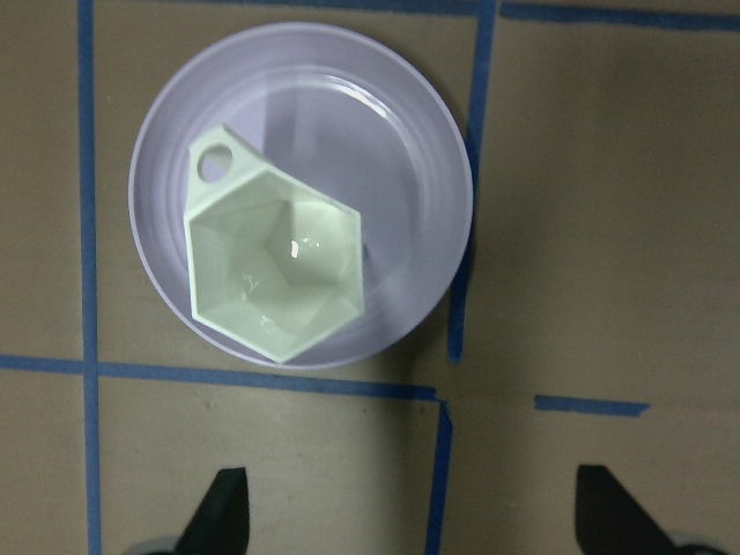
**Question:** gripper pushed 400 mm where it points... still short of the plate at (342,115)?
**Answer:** Nope

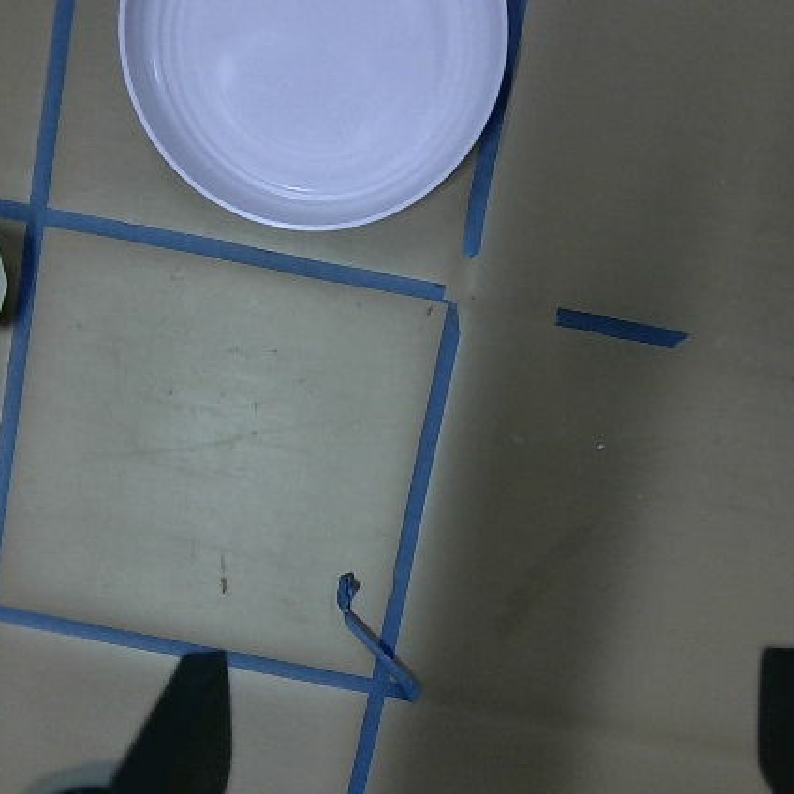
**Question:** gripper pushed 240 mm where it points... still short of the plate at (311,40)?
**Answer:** Yep

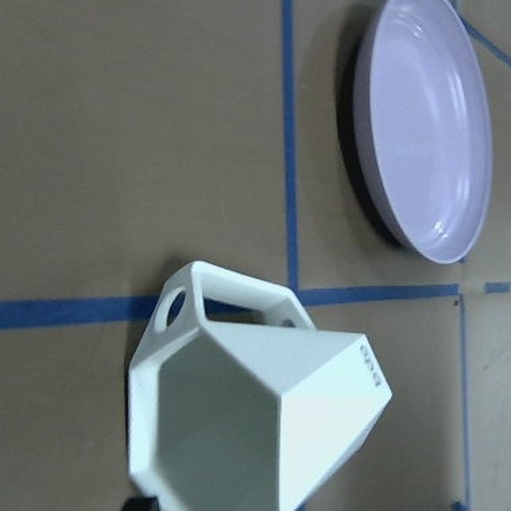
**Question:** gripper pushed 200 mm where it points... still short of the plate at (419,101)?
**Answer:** Yep

